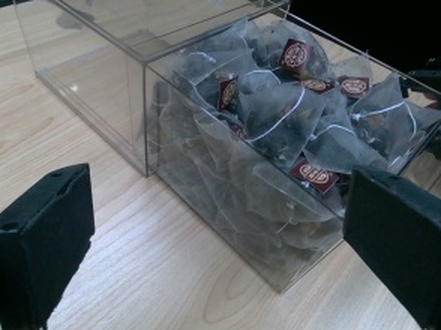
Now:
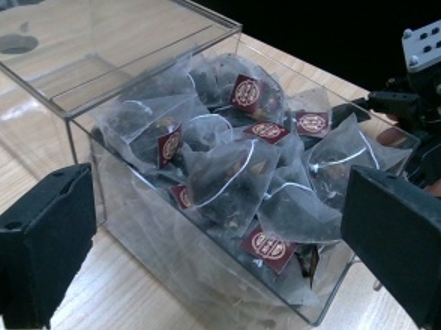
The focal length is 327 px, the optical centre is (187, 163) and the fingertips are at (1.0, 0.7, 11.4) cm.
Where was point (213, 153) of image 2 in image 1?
[267, 97]
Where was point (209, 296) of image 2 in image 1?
[254, 227]
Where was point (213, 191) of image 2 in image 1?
[266, 128]
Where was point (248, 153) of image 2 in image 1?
[297, 100]
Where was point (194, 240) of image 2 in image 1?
[248, 169]
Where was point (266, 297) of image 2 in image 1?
[313, 211]
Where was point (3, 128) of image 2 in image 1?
[68, 88]
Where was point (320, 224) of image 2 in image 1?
[360, 161]
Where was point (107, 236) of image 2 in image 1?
[159, 183]
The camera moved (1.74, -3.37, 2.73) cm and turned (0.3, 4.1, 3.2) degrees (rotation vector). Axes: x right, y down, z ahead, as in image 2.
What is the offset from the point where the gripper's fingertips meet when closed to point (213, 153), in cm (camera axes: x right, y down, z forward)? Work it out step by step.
Same point in image 1: (267, 97)
Lens distortion: small
Without the rotation = (267, 97) rotated by (-0.3, -4.1, -3.2) degrees = (239, 96)
Disparity in y = 96 − 153 = -57 px
Pixels from centre = 96 − 163 = -67 px
Depth = (focal length × move down − pixels from centre × move ahead) ÷ disparity = (327 × (-3.37) − (-67) × 2.73) ÷ (-57) = (-1101.99 − (-182.91)) ÷ (-57) = -919.08 ÷ (-57) = 16.1 cm
Right of the camera = (x − centre x) × depth ÷ focal length = (213 − 187) × 16.1 ÷ 327 = 1.3 cm
Down from the camera = (y − centre y) × depth ÷ focal length = (153 − 163) × 16.1 ÷ 327 = -0.5 cm
From the fingertips = (right, down, depth) − fingertips = (1.3, -0.5, 16.1) − (1.0, 0.7, 11.4) = (0.3, -1.2, 4.7) cm
Between the fingers? no
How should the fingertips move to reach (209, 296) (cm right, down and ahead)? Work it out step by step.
Same point in image 1: (254, 227)
Lens distortion: small
Without the rotation = (254, 227) rotated by (-0.3, -4.1, -3.2) degrees = (233, 225)
Disparity in y = 225 − 296 = -71 px
Pixels from centre = 225 − 163 = 62 px
Depth = (focal length × move down − pixels from centre × move ahead) ÷ disparity = (327 × (-3.37) − 62 × 2.73) ÷ (-71) = (-1101.99 − 169.26) ÷ (-71) = -1271.25 ÷ (-71) = 17.9 cm
Right of the camera = (x − centre x) × depth ÷ focal length = (209 − 187) × 17.9 ÷ 327 = 1.2 cm
Down from the camera = (y − centre y) × depth ÷ focal length = (296 − 163) × 17.9 ÷ 327 = 7.3 cm
From the fingertips = (right, down, depth) − fingertips = (1.2, 7.3, 17.9) − (1.0, 0.7, 11.4) = (0.2, 6.6, 6.5) cm
Between the fingers? no
